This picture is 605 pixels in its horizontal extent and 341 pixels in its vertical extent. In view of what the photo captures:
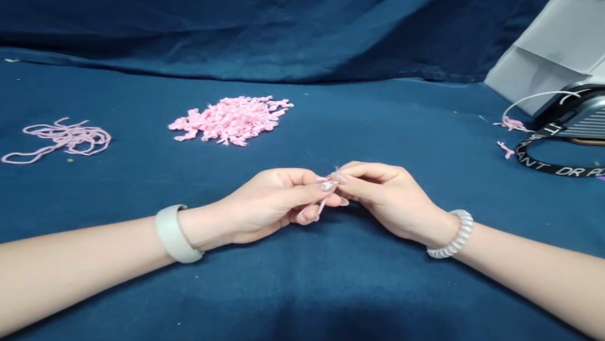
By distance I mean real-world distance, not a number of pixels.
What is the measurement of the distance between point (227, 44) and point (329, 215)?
54.2 cm

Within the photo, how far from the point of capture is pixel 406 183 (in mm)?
231

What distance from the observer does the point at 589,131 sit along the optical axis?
1.249 feet

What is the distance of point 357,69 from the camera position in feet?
1.84

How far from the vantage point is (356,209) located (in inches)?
11.18

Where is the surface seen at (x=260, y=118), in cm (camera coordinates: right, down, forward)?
(-6.5, -11.0, 40.6)

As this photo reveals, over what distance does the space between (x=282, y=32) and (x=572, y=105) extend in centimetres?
54.8

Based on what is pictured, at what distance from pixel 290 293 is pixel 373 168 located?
0.16 metres

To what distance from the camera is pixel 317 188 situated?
0.22 meters

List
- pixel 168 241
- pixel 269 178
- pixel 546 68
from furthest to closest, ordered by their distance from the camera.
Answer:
pixel 546 68, pixel 269 178, pixel 168 241

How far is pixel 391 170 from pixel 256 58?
0.50m

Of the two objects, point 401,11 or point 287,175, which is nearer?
point 287,175

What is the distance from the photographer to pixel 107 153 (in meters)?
0.36

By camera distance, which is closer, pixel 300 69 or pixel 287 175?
pixel 287 175

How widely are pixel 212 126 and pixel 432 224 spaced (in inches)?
13.32

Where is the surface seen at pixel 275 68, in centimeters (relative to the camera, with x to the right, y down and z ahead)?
(-5.6, -29.7, 55.2)

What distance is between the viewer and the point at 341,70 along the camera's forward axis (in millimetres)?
549

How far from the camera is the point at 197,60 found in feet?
1.91

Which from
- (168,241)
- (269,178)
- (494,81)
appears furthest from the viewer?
(494,81)

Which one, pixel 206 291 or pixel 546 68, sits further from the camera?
pixel 546 68

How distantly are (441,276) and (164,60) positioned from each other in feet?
2.39

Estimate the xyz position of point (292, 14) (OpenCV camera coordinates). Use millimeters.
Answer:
(-19, -406, 484)

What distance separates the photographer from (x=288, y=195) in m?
0.22
